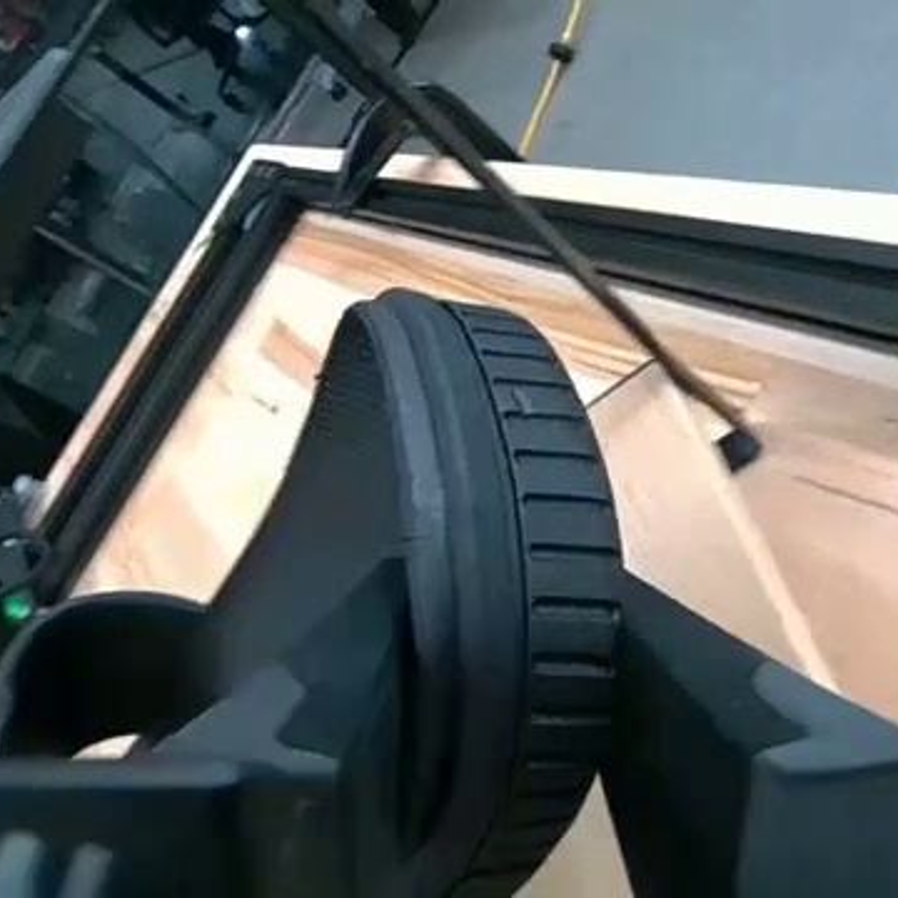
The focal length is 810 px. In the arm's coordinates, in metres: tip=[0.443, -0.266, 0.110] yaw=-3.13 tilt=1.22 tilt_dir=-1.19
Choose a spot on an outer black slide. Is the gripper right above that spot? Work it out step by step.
Outer black slide: at (450, 599)
Where the gripper would land: (854, 790)
Offset right in the picture ≈ 0.009 m (measured parallel to the ground, though from here the point appears left of the landing spot)
Offset up in the picture ≈ -0.013 m (measured parallel to the ground, though from here the point appears above the landing spot)
Picture right, in the arm's axes = (cos(yaw), sin(yaw)) = (cos(-3.13), sin(-3.13)) = (-1.000, -0.012)
Picture up, in the arm's axes = (-sin(yaw), cos(yaw)) = (0.012, -1.000)
Move = offset right × picture right + offset up × picture up = 0.009 × (-1.000, -0.012) + (-0.013) × (0.012, -1.000) = (-0.009, 0.013) m
Goal = tip + move = (0.443, -0.266) + (-0.009, 0.013) = (0.434, -0.253) m
Length of the move = √((-0.009)² + 0.013²) = 0.016 m
Lined up (within 0.02 m)? 0.016 < 0.02, so yes
